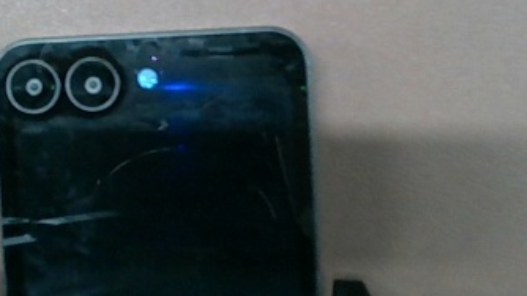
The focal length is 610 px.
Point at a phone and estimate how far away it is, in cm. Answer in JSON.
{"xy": [156, 164], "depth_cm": 14.2}
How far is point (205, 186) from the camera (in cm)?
14.2
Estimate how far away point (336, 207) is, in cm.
15.0
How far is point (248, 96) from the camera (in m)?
0.142
